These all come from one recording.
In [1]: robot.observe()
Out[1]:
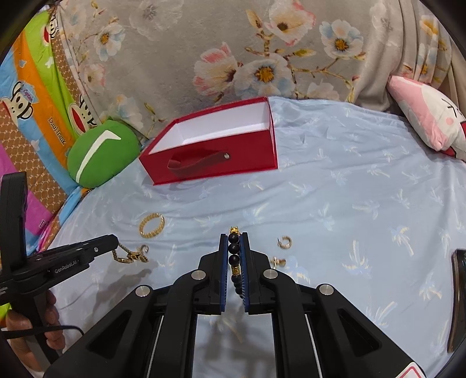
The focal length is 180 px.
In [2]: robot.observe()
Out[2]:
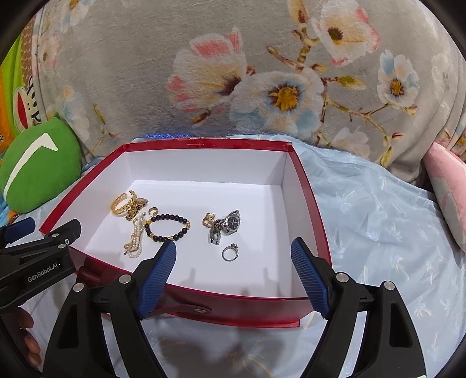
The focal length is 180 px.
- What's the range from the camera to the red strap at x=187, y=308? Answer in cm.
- ~12.9 centimetres.
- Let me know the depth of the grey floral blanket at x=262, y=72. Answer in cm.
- ~30.5 centimetres.
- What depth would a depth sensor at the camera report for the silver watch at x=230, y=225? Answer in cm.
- ~25.2 centimetres.
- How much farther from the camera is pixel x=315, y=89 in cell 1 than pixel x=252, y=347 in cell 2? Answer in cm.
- 40.4 centimetres.
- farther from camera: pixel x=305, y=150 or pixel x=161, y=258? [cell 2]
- Pixel x=305, y=150.
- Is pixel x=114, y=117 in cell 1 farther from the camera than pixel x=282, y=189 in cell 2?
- Yep.
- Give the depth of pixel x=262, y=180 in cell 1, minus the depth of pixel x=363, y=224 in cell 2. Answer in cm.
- 9.4 centimetres.
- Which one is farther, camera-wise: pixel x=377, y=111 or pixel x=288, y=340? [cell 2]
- Pixel x=377, y=111.
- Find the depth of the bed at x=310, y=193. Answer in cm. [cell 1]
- ~28.6 centimetres.
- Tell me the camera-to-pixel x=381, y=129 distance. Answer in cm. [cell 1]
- ~39.5 centimetres.
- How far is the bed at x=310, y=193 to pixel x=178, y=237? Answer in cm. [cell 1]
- ~23.4 centimetres.
